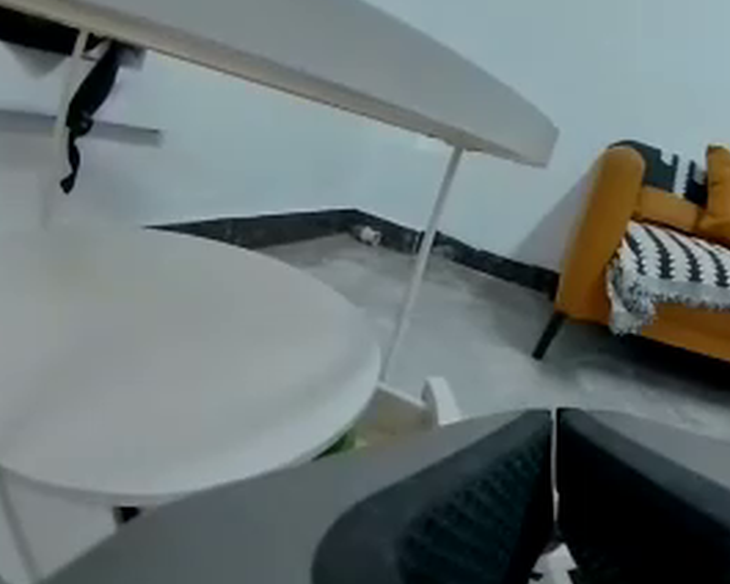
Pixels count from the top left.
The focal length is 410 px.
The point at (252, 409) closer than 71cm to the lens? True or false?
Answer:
true
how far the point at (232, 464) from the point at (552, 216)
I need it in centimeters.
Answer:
145
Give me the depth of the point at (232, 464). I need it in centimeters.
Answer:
28
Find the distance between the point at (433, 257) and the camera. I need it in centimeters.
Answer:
166
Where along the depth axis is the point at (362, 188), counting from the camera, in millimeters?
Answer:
1638
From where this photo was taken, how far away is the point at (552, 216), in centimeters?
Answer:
144
